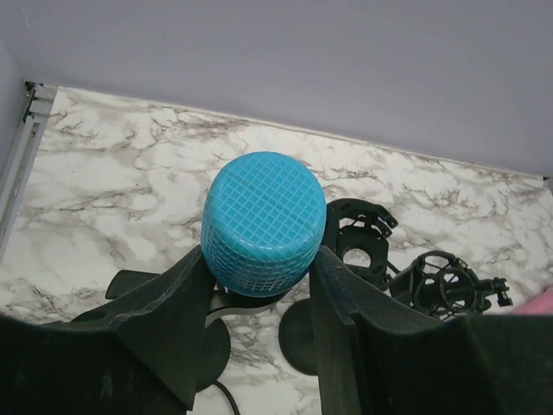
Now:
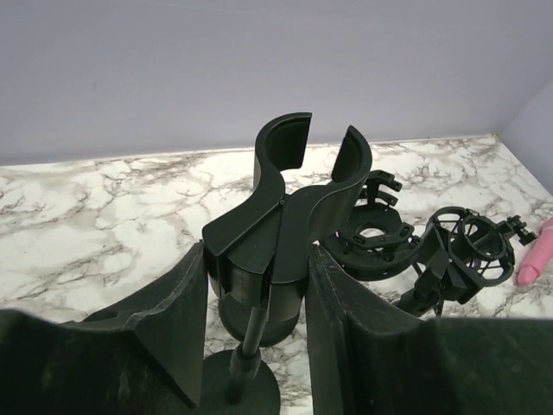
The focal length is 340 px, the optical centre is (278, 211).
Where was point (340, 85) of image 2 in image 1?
[395, 92]
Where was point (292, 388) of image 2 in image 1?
[255, 352]
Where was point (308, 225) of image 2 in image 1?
moved
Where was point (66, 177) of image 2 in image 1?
[121, 113]
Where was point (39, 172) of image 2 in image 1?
[99, 101]
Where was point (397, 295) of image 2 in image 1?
hidden
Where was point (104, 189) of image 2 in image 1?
[149, 132]
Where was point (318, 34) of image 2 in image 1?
[385, 41]
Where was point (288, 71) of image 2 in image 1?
[346, 68]
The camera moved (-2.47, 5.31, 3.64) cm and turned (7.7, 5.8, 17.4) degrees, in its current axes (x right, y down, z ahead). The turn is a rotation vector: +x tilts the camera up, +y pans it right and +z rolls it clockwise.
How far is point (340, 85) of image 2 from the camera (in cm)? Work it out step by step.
Match in image 1: (395, 92)
Lens distortion: small
With the camera's turn undone = (395, 92) rotated by (-7.7, -5.8, -17.4) degrees = (323, 121)
Parallax in y = 121 - 85 = 36 px
Pixels from centre = 121 - 211 = -90 px
Depth = (focal length · move down - pixels from centre · move ahead) / parallax = (340 · 5.31 - (-90) · 3.64) / 36 = (1805.4 - (-327.6)) / 36 = 2133 / 36 = 59.2 cm
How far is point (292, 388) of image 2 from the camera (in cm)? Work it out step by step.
Match in image 1: (255, 352)
Lens distortion: small
With the camera's turn undone = (255, 352) rotated by (-7.7, -5.8, -17.4) degrees = (272, 415)
Parallax in y = 415 - 388 = 27 px
Pixels from centre = 415 - 211 = 204 px
Depth = (focal length · move down - pixels from centre · move ahead) / parallax = (340 · 5.31 - 204 · 3.64) / 27 = (1805.4 - 742.56) / 27 = 1062.84 / 27 = 39.4 cm
